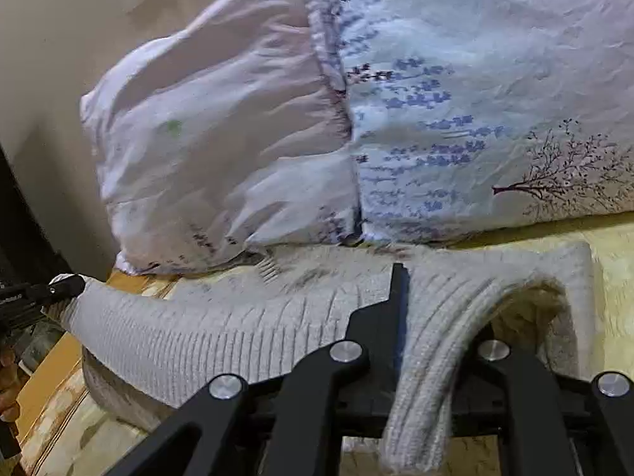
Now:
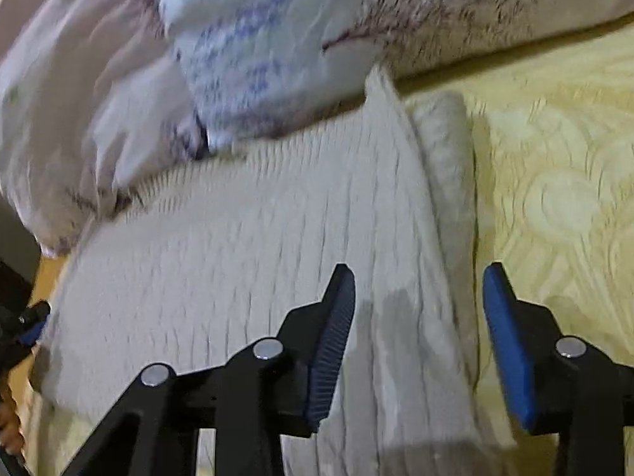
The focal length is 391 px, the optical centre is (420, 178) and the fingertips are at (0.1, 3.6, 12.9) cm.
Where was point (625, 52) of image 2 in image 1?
out of view
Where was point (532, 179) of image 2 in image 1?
[629, 305]
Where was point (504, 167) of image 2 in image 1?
[611, 295]
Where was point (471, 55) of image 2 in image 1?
[592, 214]
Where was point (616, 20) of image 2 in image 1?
out of view
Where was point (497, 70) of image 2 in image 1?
[607, 228]
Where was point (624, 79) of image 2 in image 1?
out of view
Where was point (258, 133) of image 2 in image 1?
[417, 239]
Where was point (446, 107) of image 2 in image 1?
[582, 252]
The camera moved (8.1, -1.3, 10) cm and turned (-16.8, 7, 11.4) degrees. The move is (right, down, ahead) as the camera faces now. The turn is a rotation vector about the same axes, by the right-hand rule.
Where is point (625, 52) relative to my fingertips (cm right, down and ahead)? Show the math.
In image 1: out of view, so can't triangulate
Depth ≈ 21.6 cm
Right of the camera ≈ 13.1 cm
Down from the camera ≈ -8.0 cm
From the fingertips = (right, down, depth) - fingertips = (13.1, -8.0, 21.6) - (0.1, 3.6, 12.9) = (13.0, -11.6, 8.7) cm
Between the fingers? no
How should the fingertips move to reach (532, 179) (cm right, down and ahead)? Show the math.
In image 1: (629, 305)
Lens distortion: too large to triangulate
Depth ≈ 18.9 cm
Right of the camera ≈ 5.6 cm
Down from the camera ≈ 0.1 cm
From the fingertips = (right, down, depth) - fingertips = (5.6, 0.1, 18.9) - (0.1, 3.6, 12.9) = (5.5, -3.5, 6.0) cm
Between the fingers? no
